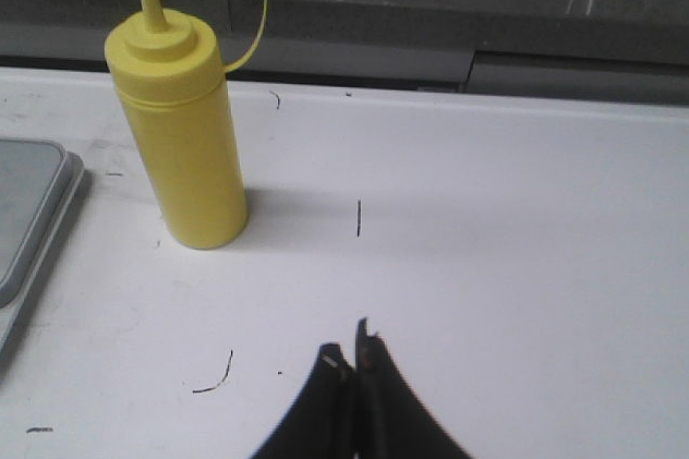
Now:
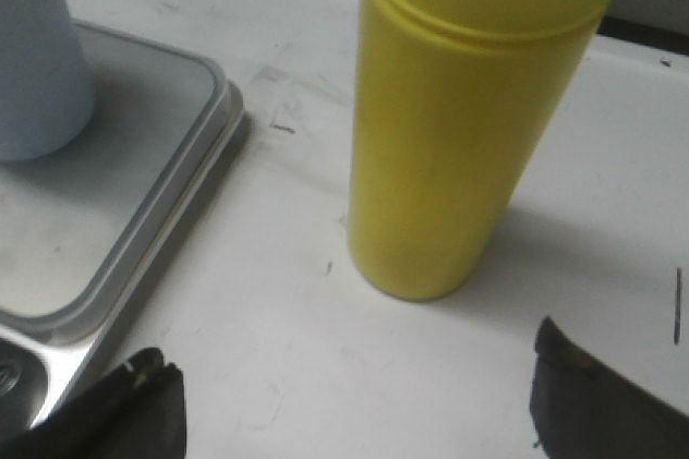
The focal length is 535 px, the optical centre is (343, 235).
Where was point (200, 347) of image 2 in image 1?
[84, 303]
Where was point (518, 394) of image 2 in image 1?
[276, 279]
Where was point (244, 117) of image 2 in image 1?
[85, 172]
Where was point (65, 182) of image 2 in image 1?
out of view
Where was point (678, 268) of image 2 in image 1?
[358, 200]
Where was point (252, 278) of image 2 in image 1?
[110, 260]
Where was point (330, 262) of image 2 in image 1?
[159, 240]
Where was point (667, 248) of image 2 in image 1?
[352, 191]
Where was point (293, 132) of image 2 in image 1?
[122, 175]
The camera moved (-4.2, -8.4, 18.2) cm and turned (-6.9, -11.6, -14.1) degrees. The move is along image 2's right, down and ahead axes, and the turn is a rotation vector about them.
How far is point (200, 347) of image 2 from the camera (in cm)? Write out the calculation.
In image 1: (84, 303)
Lens distortion: small
Without the rotation = (84, 303) rotated by (6.9, 11.6, 14.1) degrees = (206, 189)
Shift in y = 189 - 347 = -158 px
Pixels from centre = 189 - 235 = -46 px
Depth = (focal length · move down - pixels from centre · move ahead) / shift = (535 · (-8.4) - (-46) · 18.2) / (-158) = (-4494 - (-837.2)) / (-158) = -3656.8 / (-158) = 23.1 cm
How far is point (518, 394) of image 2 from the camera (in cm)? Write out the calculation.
In image 1: (276, 279)
Lens distortion: small
Without the rotation = (276, 279) rotated by (6.9, 11.6, 14.1) degrees = (383, 211)
Shift in y = 211 - 394 = -183 px
Pixels from centre = 211 - 235 = -24 px
Depth = (focal length · move down - pixels from centre · move ahead) / shift = (535 · (-8.4) - (-24) · 18.2) / (-183) = (-4494 - (-436.8)) / (-183) = -4057.2 / (-183) = 22.2 cm
